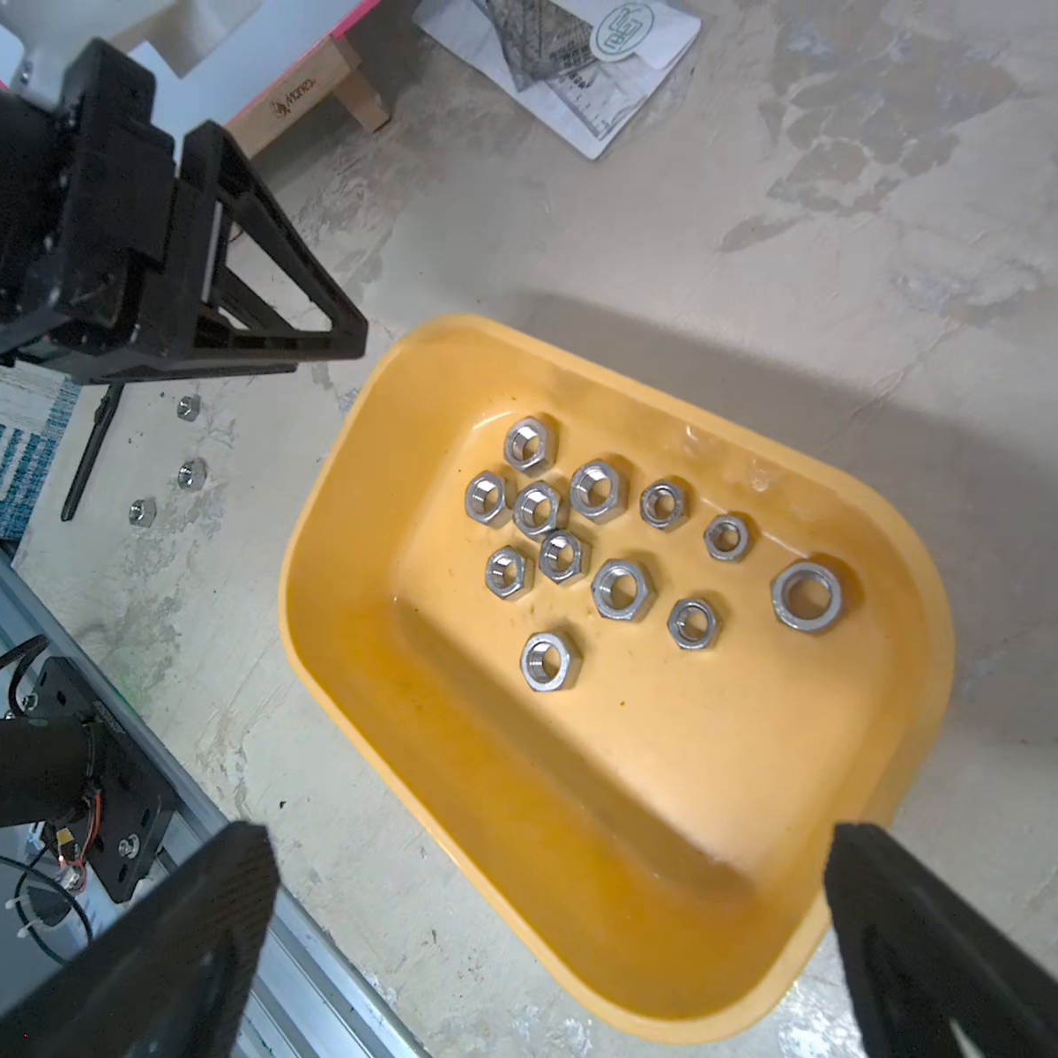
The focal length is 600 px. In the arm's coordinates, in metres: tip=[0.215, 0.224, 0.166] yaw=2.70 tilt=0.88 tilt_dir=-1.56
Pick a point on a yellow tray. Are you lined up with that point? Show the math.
Yellow tray: at (638, 802)
Going straight down, the gripper lands at: (738, 785)
Offset right in the image ≈ -0.040 m
Offset up in the image ≈ -0.008 m
Image right, in the arm's axes = (cos(yaw), sin(yaw)) = (cos(2.70), sin(2.70)) = (-0.904, 0.427)
Image up, in the arm's axes = (-sin(yaw), cos(yaw)) = (-0.427, -0.904)
Move = offset right × image right + offset up × image up = -0.040 × (-0.904, 0.427) + (-0.008) × (-0.427, -0.904) = (0.040, -0.010) m
Goal = tip + move = (0.215, 0.224) + (0.040, -0.010) = (0.255, 0.214) m
Length of the move = √(0.040² + (-0.010)²) = 0.041 m
Lined up (within 0.02 m)? 0.041 ≥ 0.02, so no
